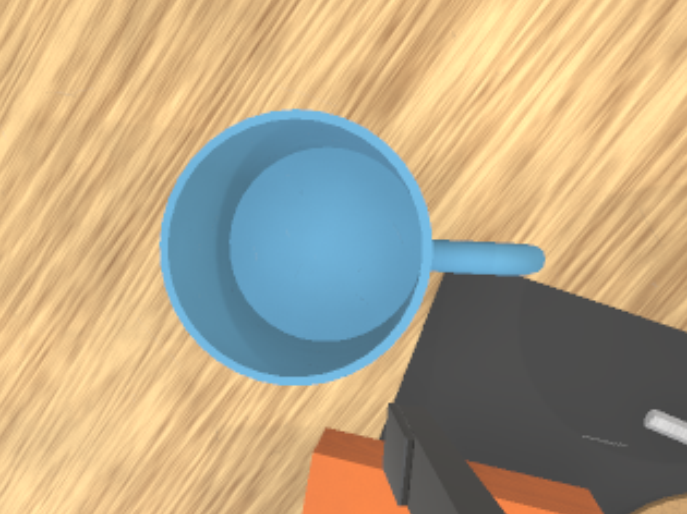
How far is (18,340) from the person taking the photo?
31.9 cm

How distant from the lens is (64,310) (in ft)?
1.034

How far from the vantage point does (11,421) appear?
1.052ft

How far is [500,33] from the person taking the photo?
28.9 centimetres

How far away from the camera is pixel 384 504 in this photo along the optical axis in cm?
26.3

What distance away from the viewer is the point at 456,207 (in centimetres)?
29.3

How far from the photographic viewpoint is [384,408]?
0.981ft

